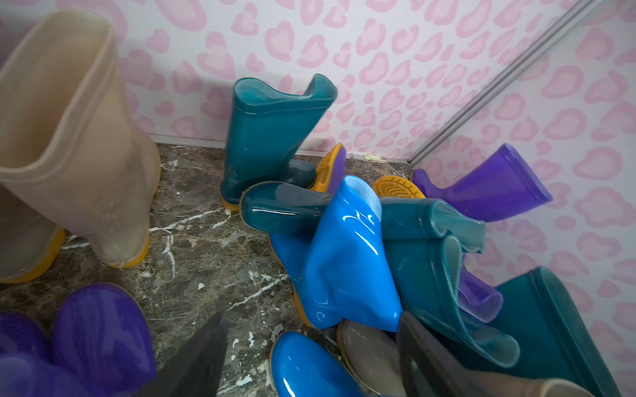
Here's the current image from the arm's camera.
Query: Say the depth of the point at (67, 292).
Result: 11.9 inches
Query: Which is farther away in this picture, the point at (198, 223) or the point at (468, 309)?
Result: the point at (198, 223)
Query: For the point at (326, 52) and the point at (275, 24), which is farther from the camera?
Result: the point at (326, 52)
